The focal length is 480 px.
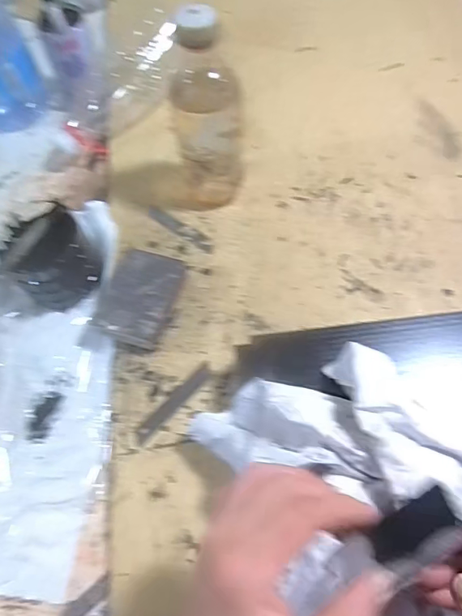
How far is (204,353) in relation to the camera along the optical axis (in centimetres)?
49.4

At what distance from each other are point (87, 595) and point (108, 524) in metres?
0.057

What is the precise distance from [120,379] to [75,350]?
69 mm

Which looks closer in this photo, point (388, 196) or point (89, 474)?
point (89, 474)

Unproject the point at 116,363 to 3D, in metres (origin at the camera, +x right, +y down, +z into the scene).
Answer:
(-0.118, 0.057, 0.494)

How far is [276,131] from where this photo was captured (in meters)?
0.629

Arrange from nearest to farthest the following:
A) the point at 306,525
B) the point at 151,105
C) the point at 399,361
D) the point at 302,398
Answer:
the point at 306,525
the point at 302,398
the point at 399,361
the point at 151,105

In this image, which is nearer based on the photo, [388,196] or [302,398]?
[302,398]

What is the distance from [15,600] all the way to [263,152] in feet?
1.781

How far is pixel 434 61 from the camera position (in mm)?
705

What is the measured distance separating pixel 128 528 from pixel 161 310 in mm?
206

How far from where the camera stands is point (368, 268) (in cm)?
53.0

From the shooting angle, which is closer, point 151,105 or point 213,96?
point 213,96

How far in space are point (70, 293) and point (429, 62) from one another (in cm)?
60.6

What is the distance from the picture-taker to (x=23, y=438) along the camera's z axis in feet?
1.547

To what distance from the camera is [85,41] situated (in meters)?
0.625

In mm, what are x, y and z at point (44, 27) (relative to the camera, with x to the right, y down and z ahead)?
(-237, -355, 608)

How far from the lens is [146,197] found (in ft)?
1.960

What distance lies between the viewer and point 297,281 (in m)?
0.525

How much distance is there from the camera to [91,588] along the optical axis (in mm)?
414

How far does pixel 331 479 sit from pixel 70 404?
0.281 metres

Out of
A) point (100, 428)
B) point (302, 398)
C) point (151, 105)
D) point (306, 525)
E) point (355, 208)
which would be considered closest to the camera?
point (306, 525)

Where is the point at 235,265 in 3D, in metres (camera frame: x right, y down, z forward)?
(0.005, -0.048, 0.543)
